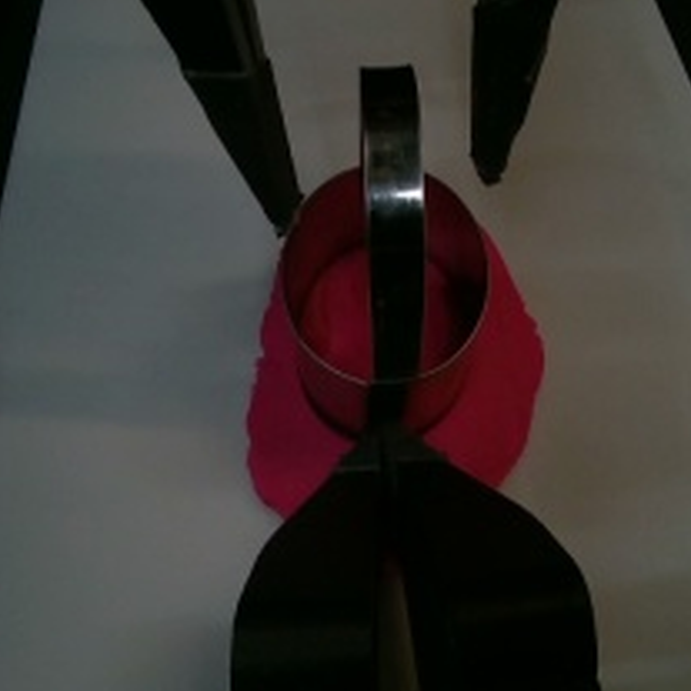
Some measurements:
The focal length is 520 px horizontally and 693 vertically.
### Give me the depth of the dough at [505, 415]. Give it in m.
Approximately 0.137 m.

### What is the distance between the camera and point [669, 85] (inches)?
Point [669, 85] sits about 7.3 in away.

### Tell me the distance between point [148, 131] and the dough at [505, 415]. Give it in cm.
Somewhere around 14.1 cm.

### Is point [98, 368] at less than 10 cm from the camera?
nope

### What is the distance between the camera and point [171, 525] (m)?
About 0.138 m from the camera.

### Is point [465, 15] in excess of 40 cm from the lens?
nope

